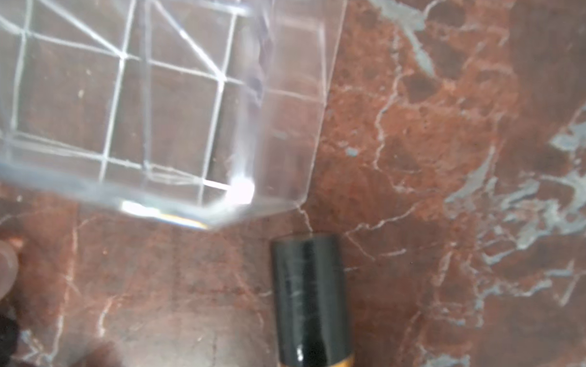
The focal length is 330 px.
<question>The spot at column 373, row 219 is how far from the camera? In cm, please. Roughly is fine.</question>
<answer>About 9 centimeters.</answer>
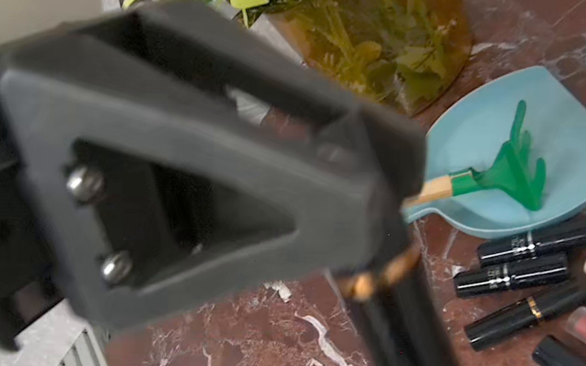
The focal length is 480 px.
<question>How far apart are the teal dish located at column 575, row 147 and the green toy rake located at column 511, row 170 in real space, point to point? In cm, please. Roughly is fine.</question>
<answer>About 5 centimeters.</answer>
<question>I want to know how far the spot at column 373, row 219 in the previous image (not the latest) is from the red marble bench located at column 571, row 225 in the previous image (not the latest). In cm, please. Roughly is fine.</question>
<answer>About 6 centimeters.</answer>
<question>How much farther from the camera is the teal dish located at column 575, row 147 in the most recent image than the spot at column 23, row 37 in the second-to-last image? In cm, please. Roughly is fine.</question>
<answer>29 centimeters.</answer>
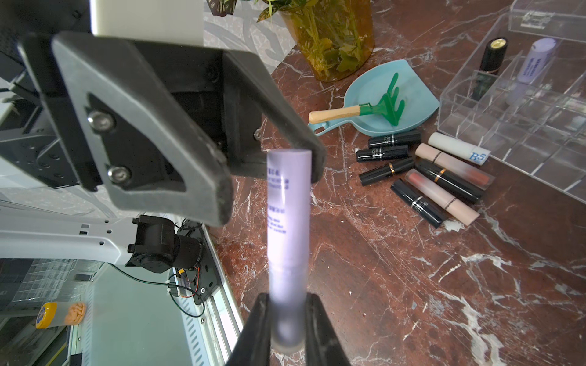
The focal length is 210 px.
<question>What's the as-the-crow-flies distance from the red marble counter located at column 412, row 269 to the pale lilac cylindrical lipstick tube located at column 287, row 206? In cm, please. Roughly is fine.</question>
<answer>About 27 centimeters.</answer>
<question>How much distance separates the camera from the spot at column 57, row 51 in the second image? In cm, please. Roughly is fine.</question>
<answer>About 11 centimeters.</answer>
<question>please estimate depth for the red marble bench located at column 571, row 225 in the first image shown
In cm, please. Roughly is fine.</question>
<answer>About 9 centimeters.</answer>
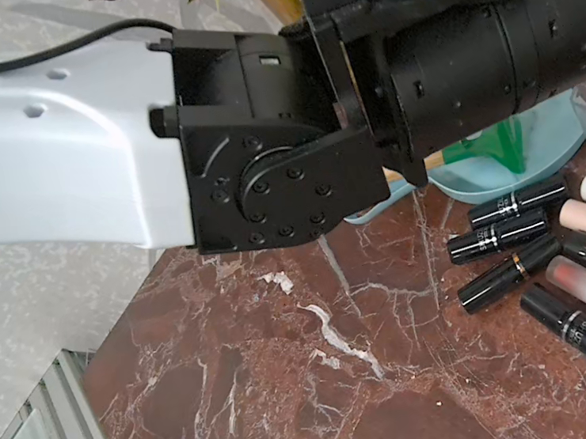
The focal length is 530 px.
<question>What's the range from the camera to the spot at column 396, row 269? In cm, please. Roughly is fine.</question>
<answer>About 44 centimeters.</answer>
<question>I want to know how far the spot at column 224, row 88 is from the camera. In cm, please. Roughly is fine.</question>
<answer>About 22 centimeters.</answer>
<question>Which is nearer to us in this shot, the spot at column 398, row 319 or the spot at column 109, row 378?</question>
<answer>The spot at column 398, row 319.</answer>
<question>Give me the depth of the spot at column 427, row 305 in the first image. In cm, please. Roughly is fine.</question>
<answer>About 9 centimeters.</answer>
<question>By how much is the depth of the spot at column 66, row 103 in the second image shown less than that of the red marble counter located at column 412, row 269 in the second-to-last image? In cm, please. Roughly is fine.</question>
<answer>17 centimeters.</answer>
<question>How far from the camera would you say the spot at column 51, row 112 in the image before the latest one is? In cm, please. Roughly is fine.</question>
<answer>About 8 centimeters.</answer>
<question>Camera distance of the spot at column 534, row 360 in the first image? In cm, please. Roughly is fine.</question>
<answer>About 9 centimeters.</answer>
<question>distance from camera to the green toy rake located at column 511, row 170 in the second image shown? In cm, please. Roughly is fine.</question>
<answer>About 41 centimeters.</answer>
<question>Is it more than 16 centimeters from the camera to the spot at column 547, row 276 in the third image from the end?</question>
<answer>Yes.</answer>
